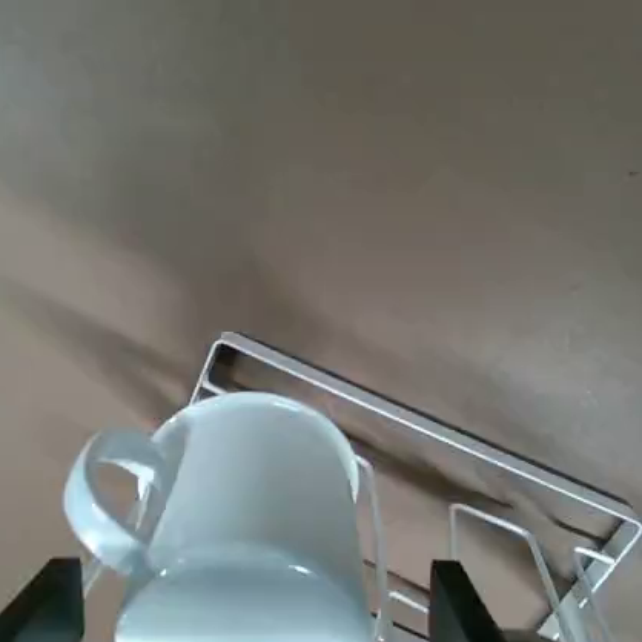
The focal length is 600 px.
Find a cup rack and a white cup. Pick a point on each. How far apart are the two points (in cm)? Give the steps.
Cup rack: at (509, 459), depth: about 29.7 cm
White cup: at (241, 569), depth: about 14.7 cm
Offset across the image: about 12.1 cm
Depth offset = 29.7 - 14.7 = 15.0 cm
Straight-line distance = sqrt(offset across the image^2 + depth offset^2) = sqrt(12.1^2 + 15.0^2) = 19.3 cm
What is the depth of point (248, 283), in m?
0.29
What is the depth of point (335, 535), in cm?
16.3
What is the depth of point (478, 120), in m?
0.24
